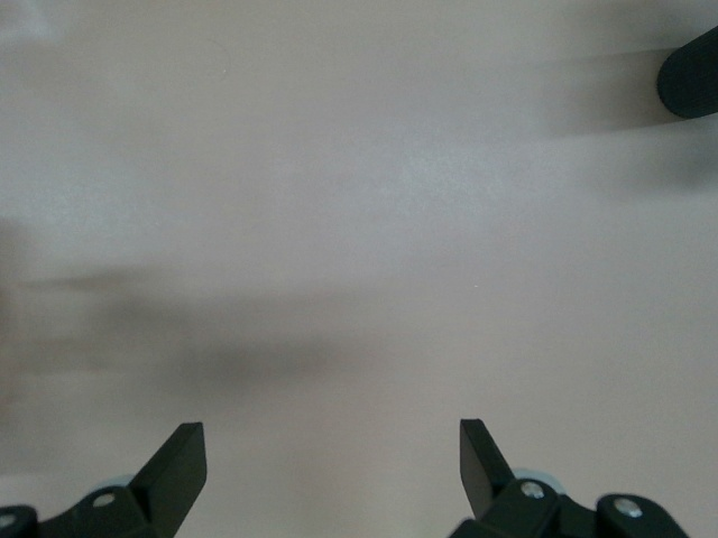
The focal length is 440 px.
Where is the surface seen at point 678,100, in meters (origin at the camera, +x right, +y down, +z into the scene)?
(0.409, -0.221, 0.556)

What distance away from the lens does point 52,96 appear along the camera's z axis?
59.9cm

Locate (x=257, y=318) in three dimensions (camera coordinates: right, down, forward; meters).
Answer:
(-0.150, 0.069, 0.626)

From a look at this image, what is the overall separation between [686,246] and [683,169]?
105 mm

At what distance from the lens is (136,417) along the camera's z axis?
64.7 cm

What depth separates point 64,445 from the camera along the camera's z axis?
65.4 centimetres

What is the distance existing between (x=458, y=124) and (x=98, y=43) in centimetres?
50.6

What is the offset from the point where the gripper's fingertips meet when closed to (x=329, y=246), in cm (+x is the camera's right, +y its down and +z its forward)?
(-3.5, -9.5, 44.8)

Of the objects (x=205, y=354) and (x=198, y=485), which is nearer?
(x=198, y=485)

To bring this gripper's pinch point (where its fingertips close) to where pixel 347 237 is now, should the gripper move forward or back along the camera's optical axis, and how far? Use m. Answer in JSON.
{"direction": "forward", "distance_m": 0.446}

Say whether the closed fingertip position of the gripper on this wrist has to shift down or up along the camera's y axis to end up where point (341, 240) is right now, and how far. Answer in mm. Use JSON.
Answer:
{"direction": "up", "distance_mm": 102}

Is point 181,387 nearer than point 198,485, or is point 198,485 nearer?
point 198,485

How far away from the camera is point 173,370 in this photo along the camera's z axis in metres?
0.638

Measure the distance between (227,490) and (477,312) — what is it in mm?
462

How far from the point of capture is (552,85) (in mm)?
582

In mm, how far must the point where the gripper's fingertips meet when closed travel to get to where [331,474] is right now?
545

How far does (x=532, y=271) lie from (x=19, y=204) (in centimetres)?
73.7

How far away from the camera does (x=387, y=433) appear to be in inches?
25.18

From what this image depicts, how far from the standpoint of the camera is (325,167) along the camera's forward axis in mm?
601

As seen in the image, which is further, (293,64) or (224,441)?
(224,441)

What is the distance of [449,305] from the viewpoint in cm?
61.7

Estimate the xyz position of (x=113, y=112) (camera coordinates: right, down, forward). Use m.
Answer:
(-0.345, -0.221, 0.599)

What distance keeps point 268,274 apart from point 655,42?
61.0 cm

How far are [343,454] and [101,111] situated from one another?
1.973 feet

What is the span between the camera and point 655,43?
0.573m
